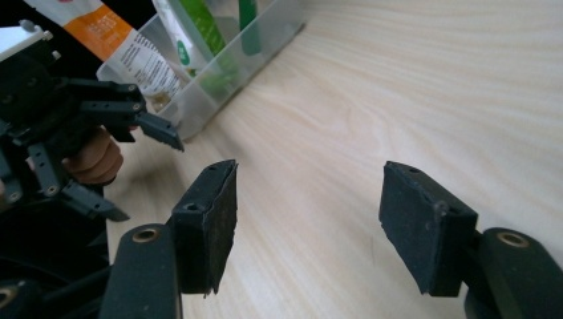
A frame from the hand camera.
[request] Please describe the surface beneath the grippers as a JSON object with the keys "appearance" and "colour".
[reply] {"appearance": "wood-grain", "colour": "light beige"}
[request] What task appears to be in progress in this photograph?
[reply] The specific task is unclear, but two grippers are positioned near a container of packaged items, possibly to place or retrieve them.
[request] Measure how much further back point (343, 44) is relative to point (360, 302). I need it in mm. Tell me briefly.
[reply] Close to 144mm.
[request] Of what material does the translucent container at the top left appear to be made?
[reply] Translucent plastic
